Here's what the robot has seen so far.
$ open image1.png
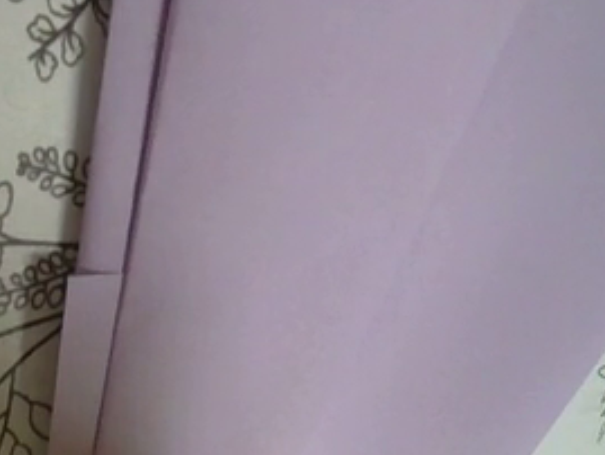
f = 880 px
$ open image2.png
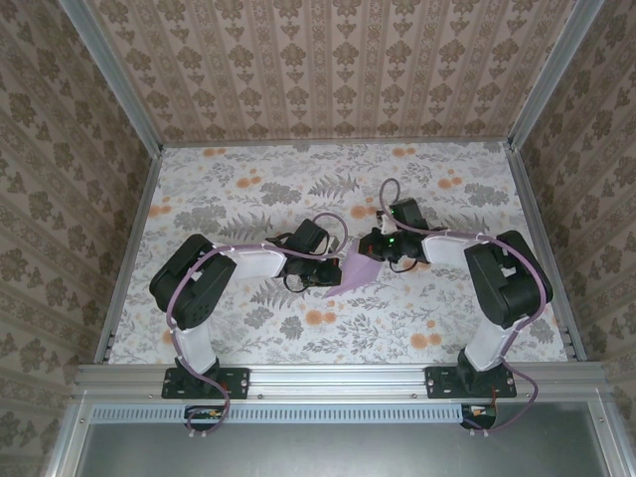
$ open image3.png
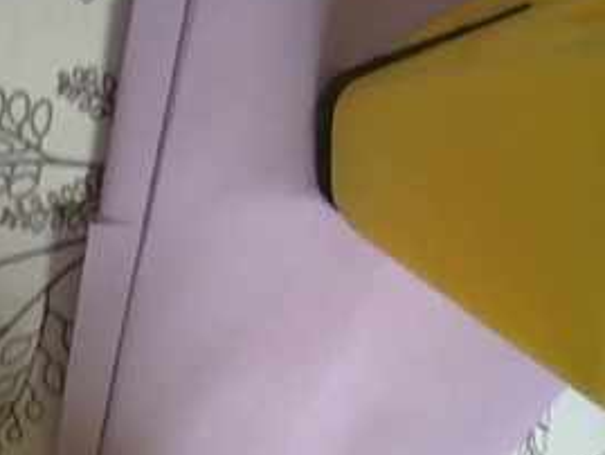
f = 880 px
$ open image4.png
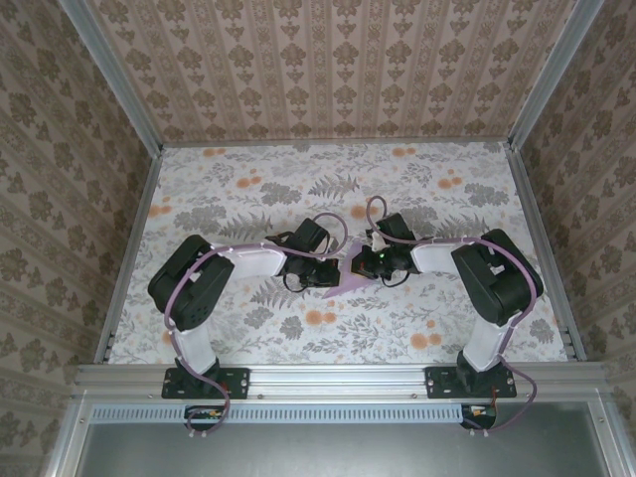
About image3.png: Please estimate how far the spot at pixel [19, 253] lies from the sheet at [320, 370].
4.2 cm

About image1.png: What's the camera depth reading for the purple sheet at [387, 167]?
10.3 cm

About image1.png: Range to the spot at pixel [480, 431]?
12.9 cm

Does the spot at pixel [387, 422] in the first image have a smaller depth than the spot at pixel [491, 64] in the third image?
Nope

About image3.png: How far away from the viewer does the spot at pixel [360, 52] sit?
9.8 cm

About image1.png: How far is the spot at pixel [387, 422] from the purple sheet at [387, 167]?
3.4 cm

